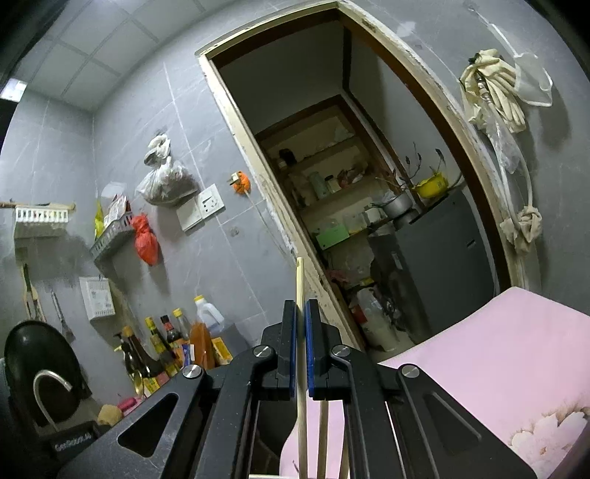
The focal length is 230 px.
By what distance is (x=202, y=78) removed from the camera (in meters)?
0.659

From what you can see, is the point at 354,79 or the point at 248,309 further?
the point at 354,79

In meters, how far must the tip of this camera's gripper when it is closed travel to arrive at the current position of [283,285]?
0.533

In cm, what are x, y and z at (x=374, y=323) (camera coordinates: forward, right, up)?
(147.1, 54.8, -53.0)

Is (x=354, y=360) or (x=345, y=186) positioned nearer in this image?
(x=354, y=360)

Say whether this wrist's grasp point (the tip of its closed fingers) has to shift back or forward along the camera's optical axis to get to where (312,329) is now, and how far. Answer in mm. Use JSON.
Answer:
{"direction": "back", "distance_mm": 35}

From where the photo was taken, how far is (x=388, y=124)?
4.489ft

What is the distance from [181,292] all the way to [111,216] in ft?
1.311

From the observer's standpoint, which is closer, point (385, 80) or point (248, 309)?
point (248, 309)

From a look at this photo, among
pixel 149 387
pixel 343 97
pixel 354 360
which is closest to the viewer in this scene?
pixel 354 360

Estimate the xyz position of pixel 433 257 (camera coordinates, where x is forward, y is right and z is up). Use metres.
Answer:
(0.918, 0.634, -0.040)

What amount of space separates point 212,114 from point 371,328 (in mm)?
1554

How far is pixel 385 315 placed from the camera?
59.18 inches

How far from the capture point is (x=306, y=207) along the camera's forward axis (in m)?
1.904

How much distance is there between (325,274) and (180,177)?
1.796 ft

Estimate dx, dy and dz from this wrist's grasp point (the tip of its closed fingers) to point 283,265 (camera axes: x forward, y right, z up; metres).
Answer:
(0.524, -0.040, -0.013)

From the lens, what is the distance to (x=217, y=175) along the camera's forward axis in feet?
2.177

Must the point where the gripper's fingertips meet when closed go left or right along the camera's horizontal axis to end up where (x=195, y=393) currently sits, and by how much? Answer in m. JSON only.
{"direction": "left", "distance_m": 0.033}

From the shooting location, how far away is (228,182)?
66.0cm

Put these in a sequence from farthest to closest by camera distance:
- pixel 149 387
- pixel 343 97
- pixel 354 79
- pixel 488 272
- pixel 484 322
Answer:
pixel 343 97
pixel 354 79
pixel 488 272
pixel 149 387
pixel 484 322

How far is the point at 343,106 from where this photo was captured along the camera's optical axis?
1.730 m

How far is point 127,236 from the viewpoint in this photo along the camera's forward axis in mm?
691

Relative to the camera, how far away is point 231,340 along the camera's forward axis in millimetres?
598

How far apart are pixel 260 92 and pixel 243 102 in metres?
0.176

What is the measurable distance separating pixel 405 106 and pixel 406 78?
1.472ft

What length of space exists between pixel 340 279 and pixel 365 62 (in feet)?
5.155

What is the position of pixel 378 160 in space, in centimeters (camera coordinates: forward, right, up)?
(172.5, 69.1, 73.9)
